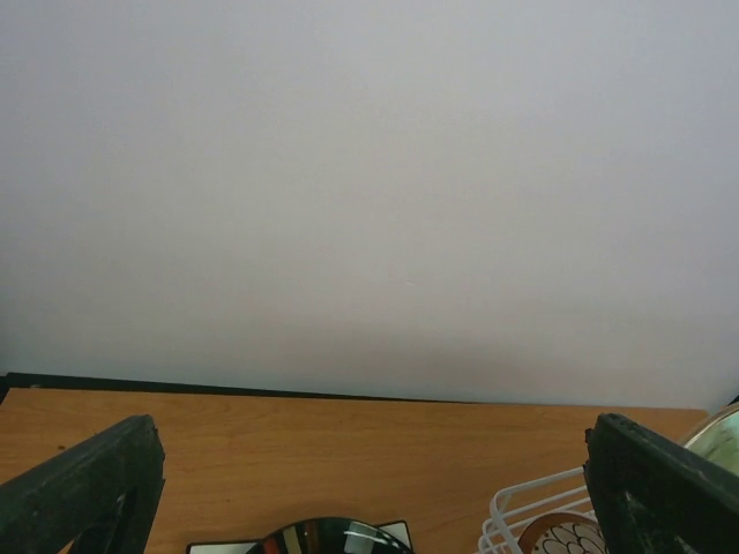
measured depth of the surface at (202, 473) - 47.6 centimetres
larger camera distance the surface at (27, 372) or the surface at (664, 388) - The surface at (664, 388)
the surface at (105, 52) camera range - 36.1 centimetres
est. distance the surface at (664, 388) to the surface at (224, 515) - 74.7 centimetres
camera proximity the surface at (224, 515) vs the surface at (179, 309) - The surface at (224, 515)
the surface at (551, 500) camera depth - 55.0 centimetres
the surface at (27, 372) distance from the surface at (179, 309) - 20.3 centimetres
